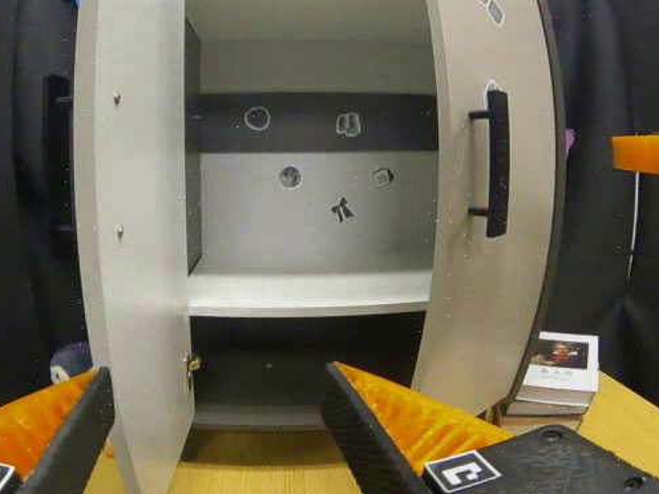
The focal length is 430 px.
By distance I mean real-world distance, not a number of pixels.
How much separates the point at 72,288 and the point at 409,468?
1116mm

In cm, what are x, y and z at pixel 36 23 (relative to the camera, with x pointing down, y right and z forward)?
(-64.4, -72.2, 74.5)

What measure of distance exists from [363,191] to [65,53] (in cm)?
82.7

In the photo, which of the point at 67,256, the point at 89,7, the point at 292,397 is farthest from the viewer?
the point at 67,256

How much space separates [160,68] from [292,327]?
1.930 feet

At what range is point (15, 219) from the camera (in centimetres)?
82.8

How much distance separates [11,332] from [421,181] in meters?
1.03

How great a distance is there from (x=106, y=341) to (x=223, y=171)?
51.4cm

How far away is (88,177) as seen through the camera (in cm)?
20.1

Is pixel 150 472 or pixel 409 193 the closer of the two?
pixel 150 472

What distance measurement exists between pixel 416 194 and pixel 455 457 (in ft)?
2.32

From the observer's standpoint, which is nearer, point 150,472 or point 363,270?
point 150,472

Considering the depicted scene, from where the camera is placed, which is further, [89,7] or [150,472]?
[150,472]

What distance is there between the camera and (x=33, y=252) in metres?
0.91

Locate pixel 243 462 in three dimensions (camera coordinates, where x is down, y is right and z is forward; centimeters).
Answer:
(38.8, -10.6, 57.9)

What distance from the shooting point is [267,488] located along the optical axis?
526 mm

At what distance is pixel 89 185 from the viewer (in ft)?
0.66

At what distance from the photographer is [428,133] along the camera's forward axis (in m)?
0.74

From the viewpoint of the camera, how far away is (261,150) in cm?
69.1

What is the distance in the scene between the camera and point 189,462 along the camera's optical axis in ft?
1.83

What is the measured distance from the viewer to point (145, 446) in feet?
0.94

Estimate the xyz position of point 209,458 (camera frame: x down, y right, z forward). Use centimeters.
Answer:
(38.6, -15.9, 57.7)

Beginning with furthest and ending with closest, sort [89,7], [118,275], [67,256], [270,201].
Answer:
[67,256]
[270,201]
[118,275]
[89,7]
